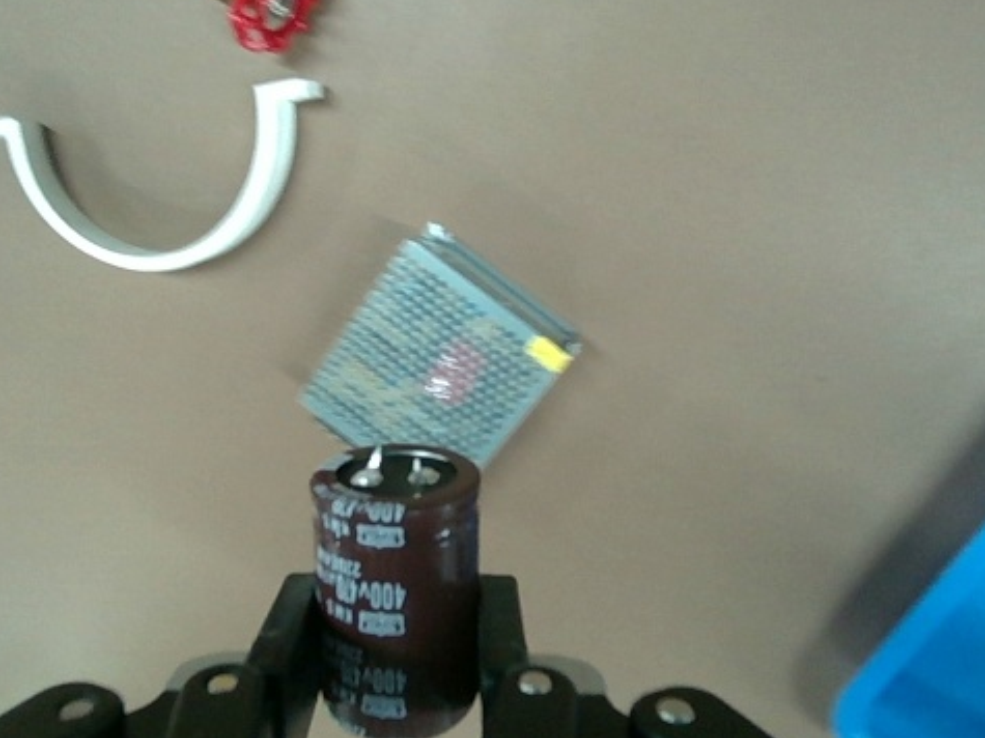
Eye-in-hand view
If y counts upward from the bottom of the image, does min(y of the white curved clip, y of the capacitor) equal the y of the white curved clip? no
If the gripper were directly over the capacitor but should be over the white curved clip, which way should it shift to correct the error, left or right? left
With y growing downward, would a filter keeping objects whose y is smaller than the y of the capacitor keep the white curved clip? yes
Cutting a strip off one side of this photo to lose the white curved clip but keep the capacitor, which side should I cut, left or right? left
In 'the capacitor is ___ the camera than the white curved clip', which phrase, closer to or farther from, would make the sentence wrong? farther from
